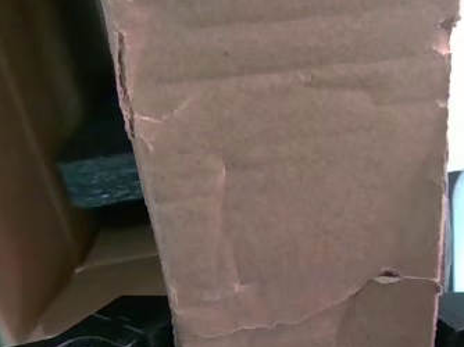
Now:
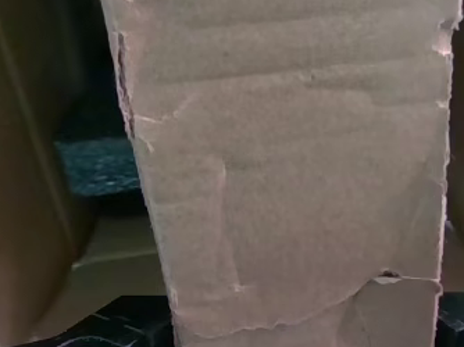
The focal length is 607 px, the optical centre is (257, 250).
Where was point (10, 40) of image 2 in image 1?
[16, 78]
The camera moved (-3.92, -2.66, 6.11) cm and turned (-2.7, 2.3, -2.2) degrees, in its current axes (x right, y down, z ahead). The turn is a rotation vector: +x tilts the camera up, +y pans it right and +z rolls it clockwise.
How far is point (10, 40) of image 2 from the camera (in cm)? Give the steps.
Same point in image 1: (16, 78)
Lens distortion: small
Corrected for the turn = (16, 78) rotated by (2.7, -2.3, 2.2) degrees = (-9, 33)
Parallax in x = -9 - 10 = -19 px
Pixels from centre = -9 - 257 = -266 px
Depth = (focal length * move right - pixels from centre * move ahead) / parallax = (607 * (-3.92) - (-266) * 6.11) / (-19) = (-2379.44 - (-1625.26)) / (-19) = -754.18 / (-19) = 39.7 cm
